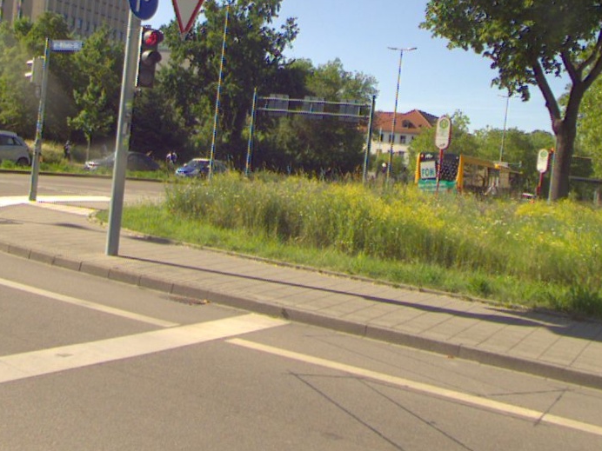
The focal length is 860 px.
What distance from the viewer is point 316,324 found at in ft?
31.5

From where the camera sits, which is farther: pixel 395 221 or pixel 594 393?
pixel 395 221

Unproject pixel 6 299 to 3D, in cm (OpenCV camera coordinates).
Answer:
(-298, 72, 846)

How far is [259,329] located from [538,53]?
67.9 ft

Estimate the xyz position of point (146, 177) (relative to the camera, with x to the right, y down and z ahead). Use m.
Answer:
(-7.42, -2.19, 40.33)

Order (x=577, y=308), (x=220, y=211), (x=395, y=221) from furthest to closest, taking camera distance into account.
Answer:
(x=220, y=211) → (x=395, y=221) → (x=577, y=308)

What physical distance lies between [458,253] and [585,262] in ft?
5.96

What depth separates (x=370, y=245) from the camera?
14.4 m

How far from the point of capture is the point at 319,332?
927cm

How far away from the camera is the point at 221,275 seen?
11.5 m

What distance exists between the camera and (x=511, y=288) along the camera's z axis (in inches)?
479

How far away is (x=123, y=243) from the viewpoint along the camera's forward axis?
44.5ft

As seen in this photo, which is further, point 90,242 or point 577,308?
point 90,242

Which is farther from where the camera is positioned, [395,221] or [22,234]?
[395,221]

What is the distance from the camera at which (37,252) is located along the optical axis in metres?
11.6

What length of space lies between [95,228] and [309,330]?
7.09m

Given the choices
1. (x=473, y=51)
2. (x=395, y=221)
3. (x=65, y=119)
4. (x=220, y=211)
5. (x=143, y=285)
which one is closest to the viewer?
(x=143, y=285)

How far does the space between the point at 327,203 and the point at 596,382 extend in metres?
7.23

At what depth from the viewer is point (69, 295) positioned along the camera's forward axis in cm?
933

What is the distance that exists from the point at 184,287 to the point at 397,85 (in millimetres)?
66036

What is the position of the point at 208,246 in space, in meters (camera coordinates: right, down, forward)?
(-1.52, 0.32, 13.76)

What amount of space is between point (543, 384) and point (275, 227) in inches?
297

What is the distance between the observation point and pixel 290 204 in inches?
598
